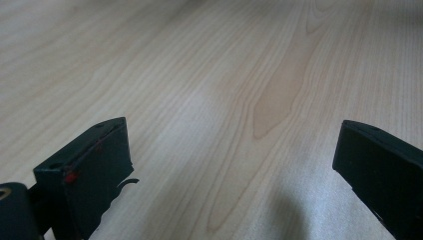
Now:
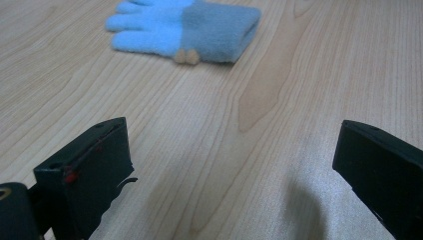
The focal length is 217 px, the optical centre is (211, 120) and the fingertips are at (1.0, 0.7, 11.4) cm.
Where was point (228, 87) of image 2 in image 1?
[244, 95]
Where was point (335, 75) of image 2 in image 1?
[345, 90]
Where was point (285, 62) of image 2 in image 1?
[298, 75]
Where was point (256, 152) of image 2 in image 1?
[270, 158]
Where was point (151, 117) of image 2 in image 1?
[170, 119]
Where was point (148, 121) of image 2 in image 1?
[167, 122]
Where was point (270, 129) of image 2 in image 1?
[284, 137]
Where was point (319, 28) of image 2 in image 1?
[330, 45]
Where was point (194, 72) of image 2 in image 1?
[211, 79]
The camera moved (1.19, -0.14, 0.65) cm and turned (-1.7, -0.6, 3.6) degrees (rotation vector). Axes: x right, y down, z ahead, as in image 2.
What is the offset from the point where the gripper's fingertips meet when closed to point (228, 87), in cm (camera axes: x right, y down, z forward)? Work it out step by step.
Match in image 1: (244, 95)
Lens distortion: small
With the camera's turn undone = (244, 95) rotated by (1.7, 0.6, -3.6) degrees = (245, 86)
Disparity in x = 245 - 228 = 17 px
Pixels from centre = 245 - 211 = 34 px
Depth = (focal length * move right - pixels from centre * move ahead) / disparity = (217 * 1.19 - 34 * 0.65) / 17 = (258.23 - 22.1) / 17 = 236.13 / 17 = 13.9 cm
Right of the camera = (x - centre x) * depth / focal length = (228 - 211) * 13.9 / 217 = 1.1 cm
Down from the camera = (y - centre y) * depth / focal length = (87 - 120) * 13.9 / 217 = -2.1 cm
From the fingertips = (right, down, depth) - fingertips = (1.1, -2.1, 13.9) - (1.0, 0.7, 11.4) = (0.1, -2.8, 2.5) cm
Between the fingers? no
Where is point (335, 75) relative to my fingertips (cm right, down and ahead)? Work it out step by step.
Match in image 1: (345, 90)
Lens distortion: small
With the camera's turn undone = (345, 90) rotated by (1.7, 0.6, -3.6) degrees = (346, 75)
Disparity in x = 346 - 335 = 11 px
Pixels from centre = 346 - 211 = 135 px
Depth = (focal length * move right - pixels from centre * move ahead) / disparity = (217 * 1.19 - 135 * 0.65) / 11 = (258.23 - 87.75) / 11 = 170.48 / 11 = 15.5 cm
Right of the camera = (x - centre x) * depth / focal length = (335 - 211) * 15.5 / 217 = 8.9 cm
Down from the camera = (y - centre y) * depth / focal length = (75 - 120) * 15.5 / 217 = -3.2 cm
From the fingertips = (right, down, depth) - fingertips = (8.9, -3.2, 15.5) - (1.0, 0.7, 11.4) = (7.9, -3.9, 4.1) cm
Between the fingers? no
